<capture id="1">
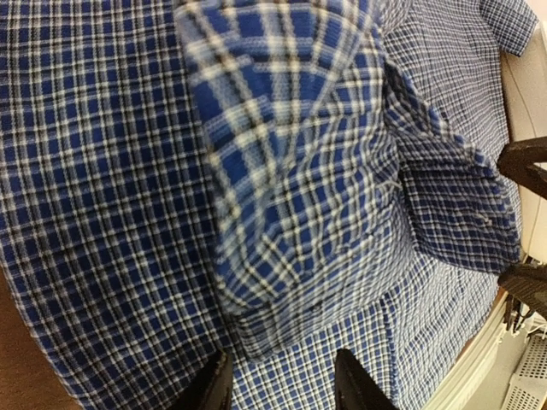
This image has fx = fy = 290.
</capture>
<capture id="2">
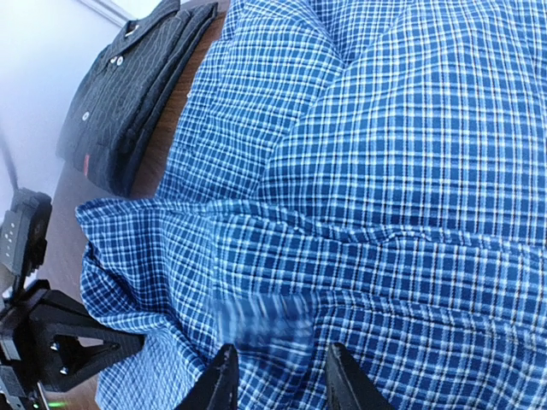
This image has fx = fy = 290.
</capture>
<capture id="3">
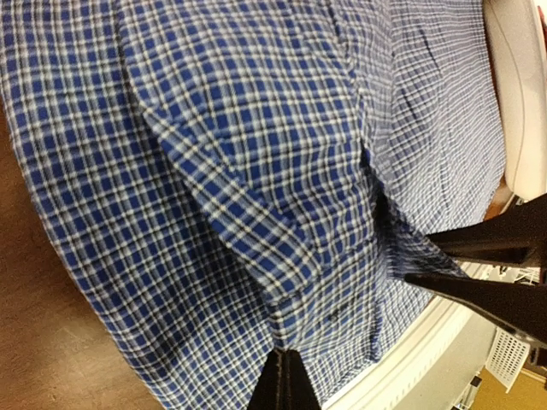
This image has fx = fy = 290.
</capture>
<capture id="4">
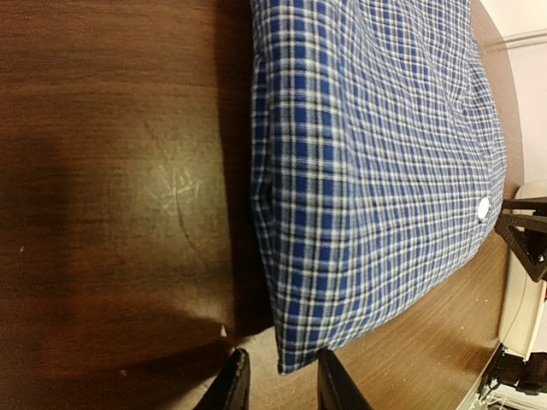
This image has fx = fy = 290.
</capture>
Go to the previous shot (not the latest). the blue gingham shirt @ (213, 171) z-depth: 8.2 centimeters
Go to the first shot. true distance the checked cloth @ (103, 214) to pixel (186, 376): 6.5 centimeters
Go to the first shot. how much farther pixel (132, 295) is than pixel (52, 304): 2.0 centimeters
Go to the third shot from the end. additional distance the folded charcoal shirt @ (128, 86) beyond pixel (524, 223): 18.3 centimeters
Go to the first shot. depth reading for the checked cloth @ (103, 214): 7.7 centimeters
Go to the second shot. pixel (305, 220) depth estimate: 10.5 centimeters
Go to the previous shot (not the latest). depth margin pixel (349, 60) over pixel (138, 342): 2.4 centimeters
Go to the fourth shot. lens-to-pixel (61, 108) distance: 6.2 centimeters
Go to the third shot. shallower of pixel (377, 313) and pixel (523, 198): Pixel (377, 313)
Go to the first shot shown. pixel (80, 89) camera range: 6.9 centimeters
